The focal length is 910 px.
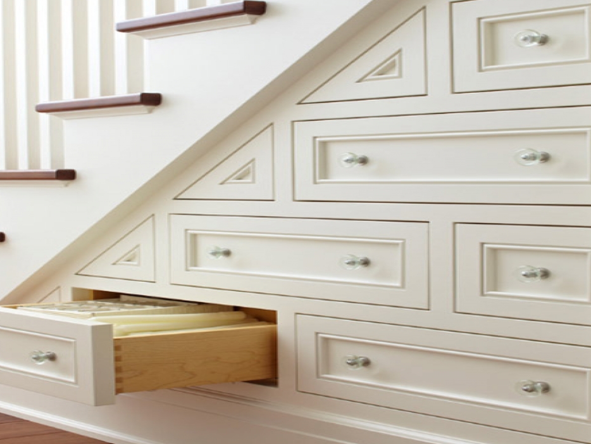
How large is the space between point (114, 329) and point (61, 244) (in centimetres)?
45

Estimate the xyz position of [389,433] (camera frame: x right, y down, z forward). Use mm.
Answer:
(151, 339, 1464)

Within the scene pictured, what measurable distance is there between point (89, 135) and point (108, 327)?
1.86ft

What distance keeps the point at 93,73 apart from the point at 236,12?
21.6 inches

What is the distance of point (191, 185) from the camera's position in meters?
1.72

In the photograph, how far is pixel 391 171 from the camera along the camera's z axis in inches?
57.3

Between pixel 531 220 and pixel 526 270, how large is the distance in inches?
2.9

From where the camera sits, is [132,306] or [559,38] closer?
[559,38]

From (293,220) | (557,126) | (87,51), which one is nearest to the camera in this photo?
(557,126)

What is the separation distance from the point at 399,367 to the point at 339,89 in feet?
1.52

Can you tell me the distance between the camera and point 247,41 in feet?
5.12

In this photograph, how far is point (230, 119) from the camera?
1603 mm

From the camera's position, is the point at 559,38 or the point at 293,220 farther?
the point at 293,220

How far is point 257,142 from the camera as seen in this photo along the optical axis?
5.31 ft

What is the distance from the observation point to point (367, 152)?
1.48 meters

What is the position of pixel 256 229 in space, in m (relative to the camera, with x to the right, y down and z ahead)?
(-0.07, 0.01, 1.63)

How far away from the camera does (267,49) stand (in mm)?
1531

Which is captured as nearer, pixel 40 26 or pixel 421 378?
pixel 421 378

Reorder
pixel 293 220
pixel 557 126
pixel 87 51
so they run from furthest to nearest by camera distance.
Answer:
pixel 87 51 > pixel 293 220 > pixel 557 126

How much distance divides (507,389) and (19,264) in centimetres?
113

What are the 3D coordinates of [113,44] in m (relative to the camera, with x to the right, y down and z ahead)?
(-0.40, -0.38, 1.95)

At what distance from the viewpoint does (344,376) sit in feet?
5.05

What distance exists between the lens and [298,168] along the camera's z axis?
156 cm
